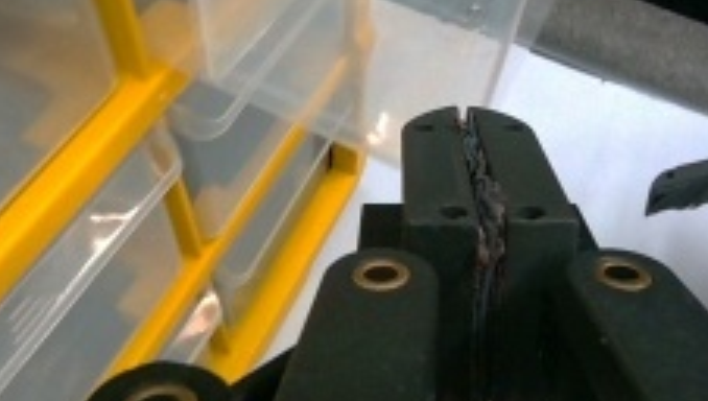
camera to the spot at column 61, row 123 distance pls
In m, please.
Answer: 0.16 metres
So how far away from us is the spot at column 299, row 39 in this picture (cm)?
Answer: 15 centimetres
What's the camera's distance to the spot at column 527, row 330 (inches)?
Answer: 3 inches
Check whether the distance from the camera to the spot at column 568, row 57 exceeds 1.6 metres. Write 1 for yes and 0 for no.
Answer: 0
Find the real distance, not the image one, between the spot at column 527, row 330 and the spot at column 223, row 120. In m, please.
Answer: 0.13 metres
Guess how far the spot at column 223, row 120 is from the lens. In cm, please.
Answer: 20 centimetres
